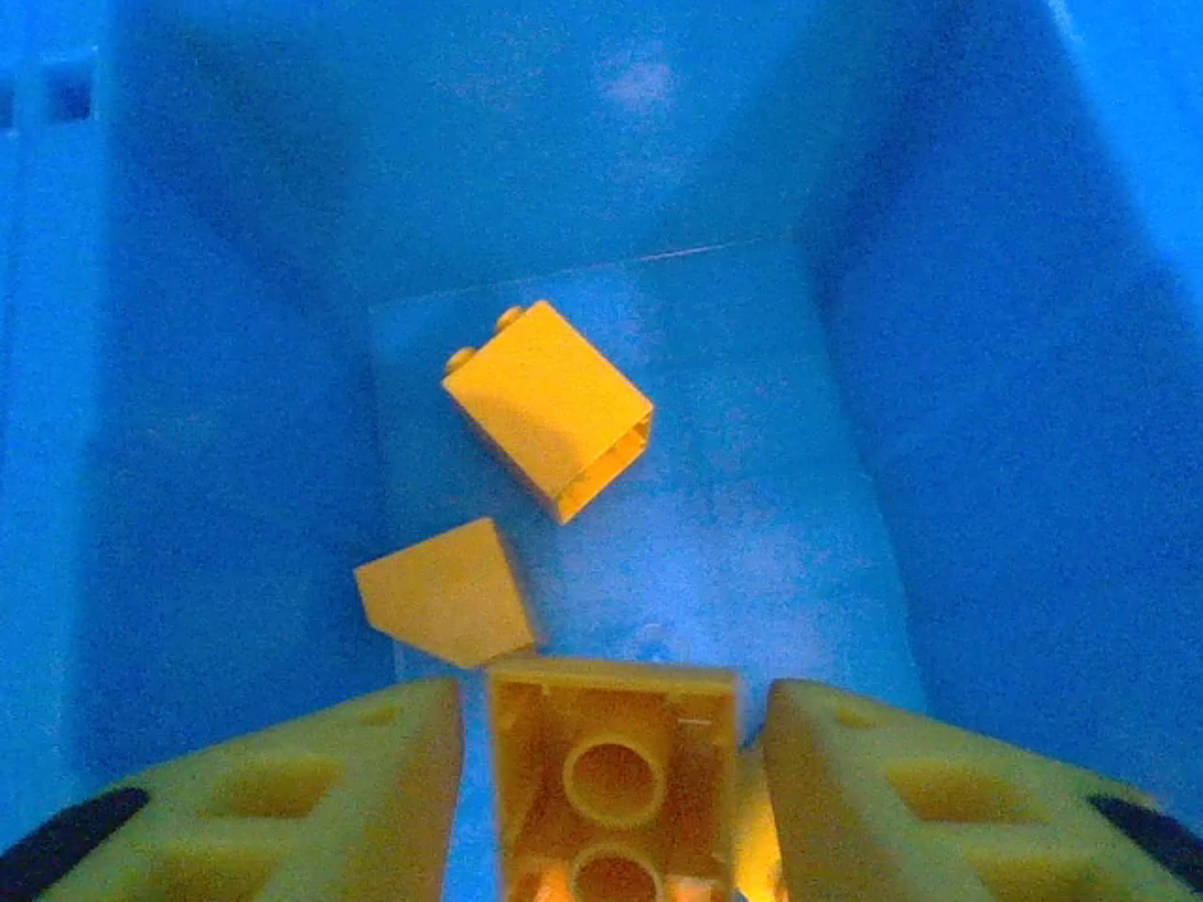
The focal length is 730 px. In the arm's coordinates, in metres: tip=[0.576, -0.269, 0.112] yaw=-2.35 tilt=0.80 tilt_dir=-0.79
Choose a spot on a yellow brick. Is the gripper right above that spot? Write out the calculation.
Yellow brick: pixel (444, 592)
Going straight down, the gripper lands at: (611, 718)
Error right in the picture ≈ -0.035 m
Error up in the picture ≈ 0.023 m
Picture right, in the arm's axes = (cos(yaw), sin(yaw)) = (cos(-2.35), sin(-2.35)) = (-0.703, -0.711)
Picture up, in the arm's axes = (-sin(yaw), cos(yaw)) = (0.711, -0.703)
Move = error right × picture right + error up × picture up = -0.035 × (-0.703, -0.711) + 0.023 × (0.711, -0.703) = (0.041, 0.009) m
Target = tip + move = (0.576, -0.269) + (0.041, 0.009) = (0.617, -0.260) m
Length of the move = √(0.041² + 0.009²) = 0.042 m
Lined up (within 0.02 m)? 0.042 ≥ 0.02, so no
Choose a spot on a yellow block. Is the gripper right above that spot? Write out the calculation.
Yellow block: pixel (549, 403)
Going straight down, the gripper lands at: (611, 718)
Error right in the picture ≈ -0.014 m
Error up in the picture ≈ 0.066 m
Picture right, in the arm's axes = (cos(yaw), sin(yaw)) = (cos(-2.35), sin(-2.35)) = (-0.703, -0.711)
Picture up, in the arm's axes = (-sin(yaw), cos(yaw)) = (0.711, -0.703)
Move = error right × picture right + error up × picture up = -0.014 × (-0.703, -0.711) + 0.066 × (0.711, -0.703) = (0.057, -0.036) m
Target = tip + move = (0.576, -0.269) + (0.057, -0.036) = (0.633, -0.305) m
Length of the move = √(0.057² + (-0.036)²) = 0.067 m
Lined up (within 0.02 m)? 0.067 ≥ 0.02, so no
